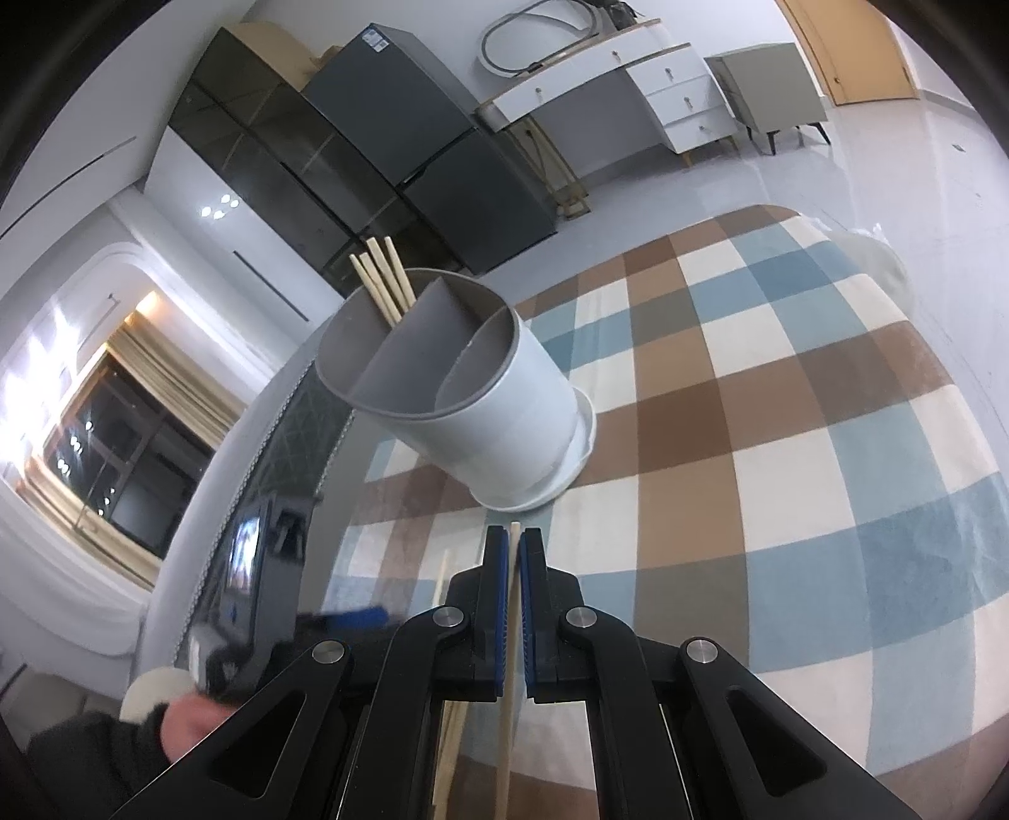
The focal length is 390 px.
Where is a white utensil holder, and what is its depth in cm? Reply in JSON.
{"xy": [499, 410], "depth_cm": 21.4}
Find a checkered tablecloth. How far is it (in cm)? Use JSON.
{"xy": [789, 442], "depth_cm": 18.4}
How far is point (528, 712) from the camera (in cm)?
18.3
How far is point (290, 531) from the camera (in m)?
0.175
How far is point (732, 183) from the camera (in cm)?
105.9
